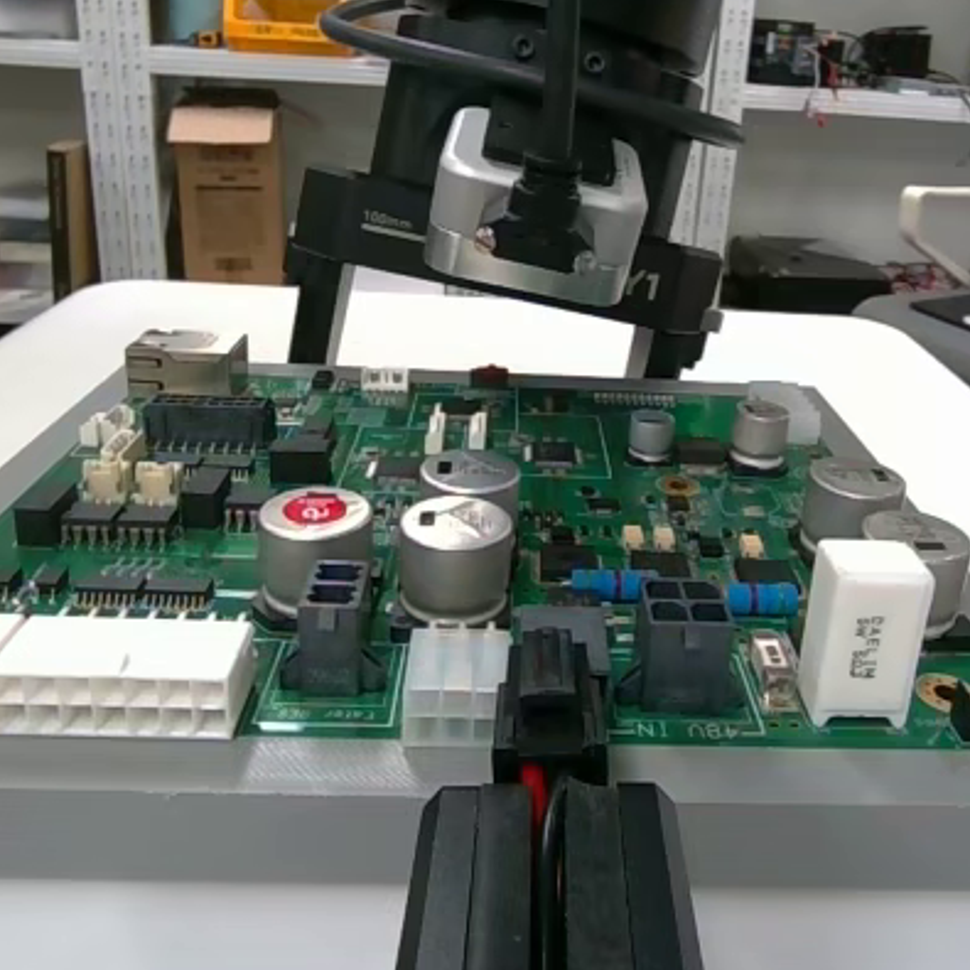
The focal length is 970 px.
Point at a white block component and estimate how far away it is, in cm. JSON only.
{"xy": [865, 620], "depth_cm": 13.2}
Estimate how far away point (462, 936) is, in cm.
8.5
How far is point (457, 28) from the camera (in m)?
0.25
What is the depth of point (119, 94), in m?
2.30
